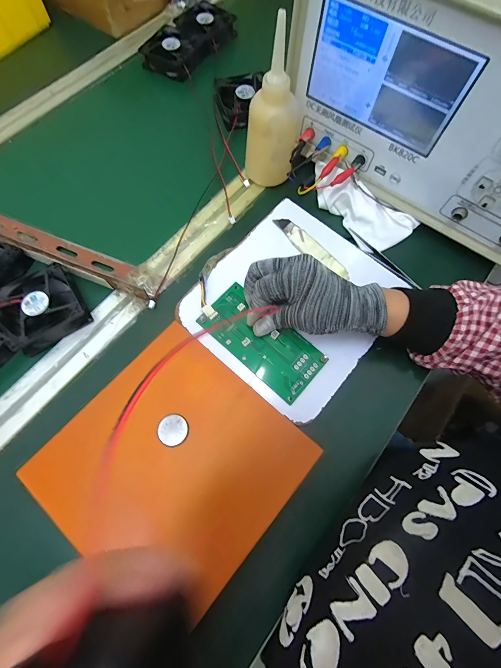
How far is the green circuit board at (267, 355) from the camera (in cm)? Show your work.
Edges: (212, 303), (308, 384)
Physical size ≈ 13.5 cm
Apparent size = √((308 − 212)² + (384 − 303)²) = 126 px
Focal length ≈ 300 px
Distance = focal length × physical size ÷ apparent size = 300 × 13.5 ÷ 126 = 32.1 cm
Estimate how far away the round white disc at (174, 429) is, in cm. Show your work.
Edges: (172, 414), (172, 447)
Physical size ≈ 3.3 cm
Apparent size = 447 − 414 = 33 px
Distance = focal length × physical size ÷ apparent size = 300 × 3.3 ÷ 33 = 30.0 cm
